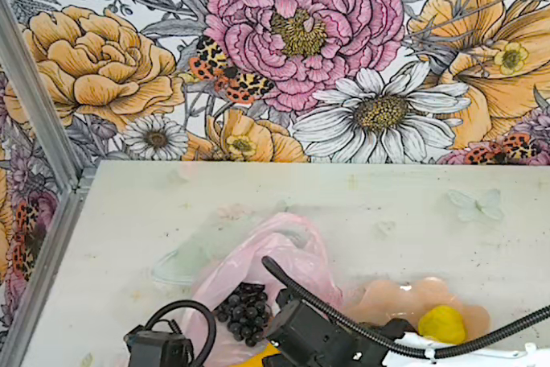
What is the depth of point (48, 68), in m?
1.092
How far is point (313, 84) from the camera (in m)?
1.120
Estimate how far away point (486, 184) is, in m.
1.240
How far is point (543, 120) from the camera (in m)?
1.191
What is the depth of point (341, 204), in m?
1.195
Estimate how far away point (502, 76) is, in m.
1.114
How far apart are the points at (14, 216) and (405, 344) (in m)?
0.797
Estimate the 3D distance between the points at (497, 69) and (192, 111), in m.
0.573
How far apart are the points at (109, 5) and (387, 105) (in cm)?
51.2
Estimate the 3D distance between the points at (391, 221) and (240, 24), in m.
0.443
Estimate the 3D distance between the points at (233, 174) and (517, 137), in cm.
58.1
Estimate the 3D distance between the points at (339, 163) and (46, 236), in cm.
59.7
